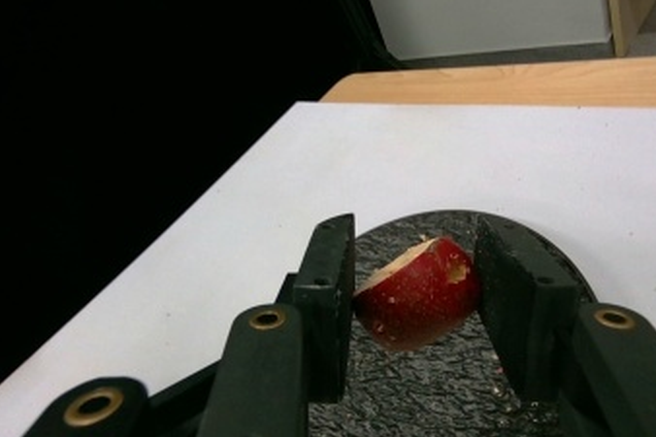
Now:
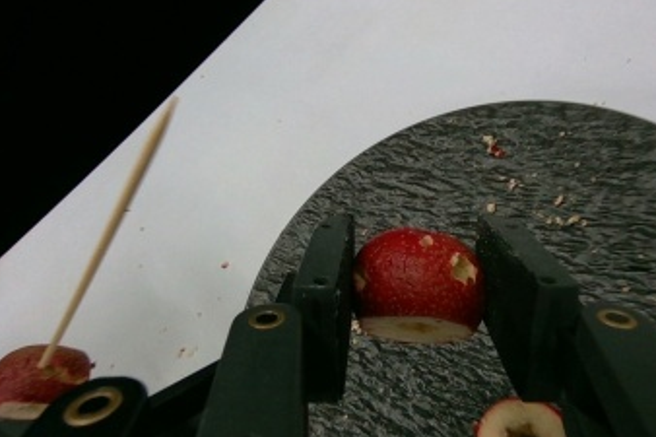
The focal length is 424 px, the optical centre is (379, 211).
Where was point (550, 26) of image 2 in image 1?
[471, 154]
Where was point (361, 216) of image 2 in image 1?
hidden
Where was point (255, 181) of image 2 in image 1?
[260, 273]
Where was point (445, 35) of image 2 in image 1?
[402, 160]
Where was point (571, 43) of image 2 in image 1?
[484, 167]
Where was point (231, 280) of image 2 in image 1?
hidden
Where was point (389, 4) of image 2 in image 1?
[363, 135]
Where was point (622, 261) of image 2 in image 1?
hidden
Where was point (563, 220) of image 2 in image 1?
hidden
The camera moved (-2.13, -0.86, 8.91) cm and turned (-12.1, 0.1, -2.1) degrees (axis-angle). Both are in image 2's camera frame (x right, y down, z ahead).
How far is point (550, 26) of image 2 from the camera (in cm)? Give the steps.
In image 1: (471, 154)
Lens distortion: small
Corrected for the turn = (471, 154) rotated by (12.1, -0.1, 2.1) degrees = (479, 62)
Disparity in x = 479 - 550 = -71 px
Pixels from centre = 479 - 379 = 100 px
Depth = (focal length * move right - pixels from centre * move ahead) / disparity = (424 * (-2.13) - 100 * 8.91) / (-71) = (-903.12 - 891) / (-71) = -1794.12 / (-71) = 25.3 cm
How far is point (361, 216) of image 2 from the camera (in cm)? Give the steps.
In image 1: hidden, so can't triangulate
Estimated depth ≈ 21.1 cm
